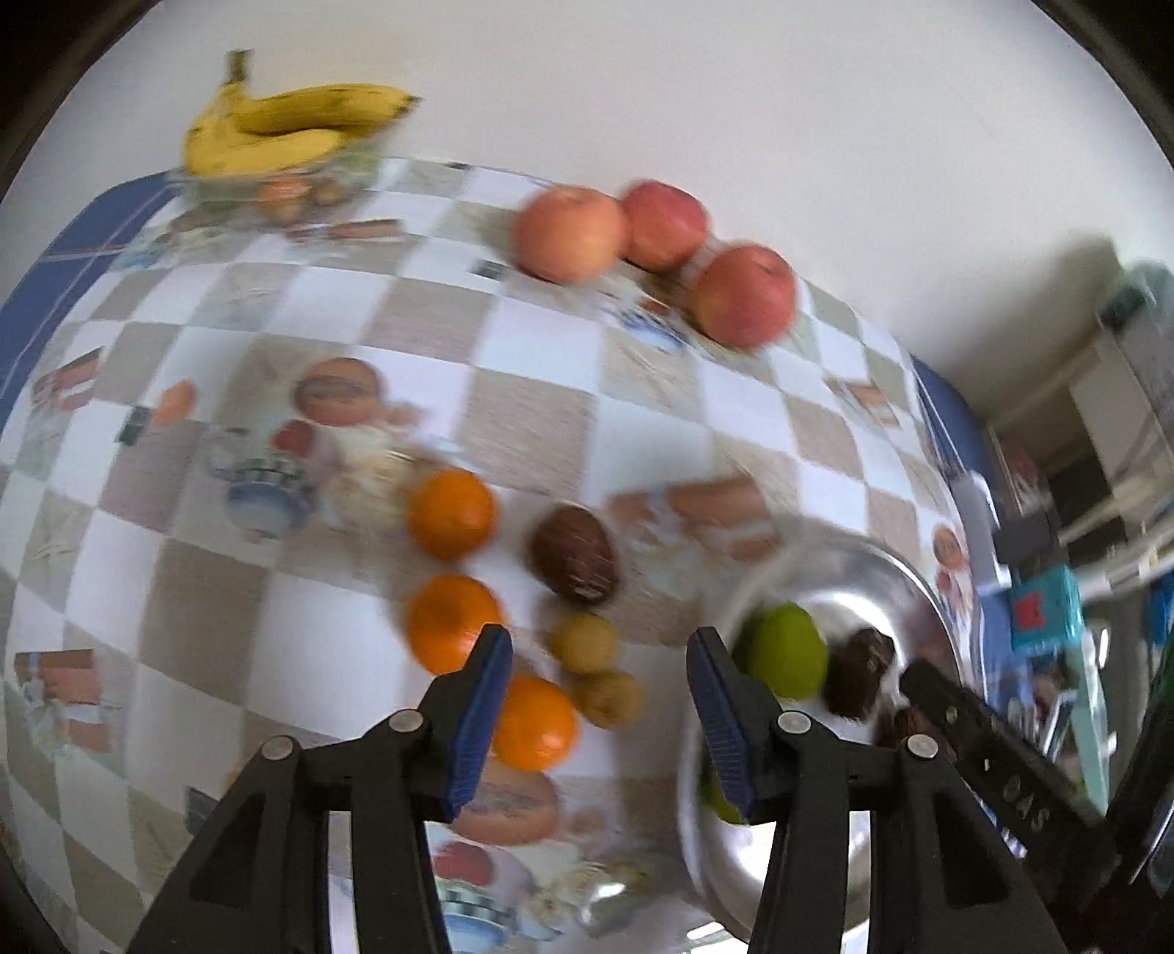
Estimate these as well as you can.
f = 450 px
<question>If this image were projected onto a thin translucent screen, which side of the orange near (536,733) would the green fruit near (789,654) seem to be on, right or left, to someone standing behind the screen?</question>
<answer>left</answer>
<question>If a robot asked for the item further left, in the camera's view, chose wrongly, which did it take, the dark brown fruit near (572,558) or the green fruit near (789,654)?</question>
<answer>the green fruit</answer>
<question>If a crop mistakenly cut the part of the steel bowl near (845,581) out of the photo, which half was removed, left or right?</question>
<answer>right</answer>
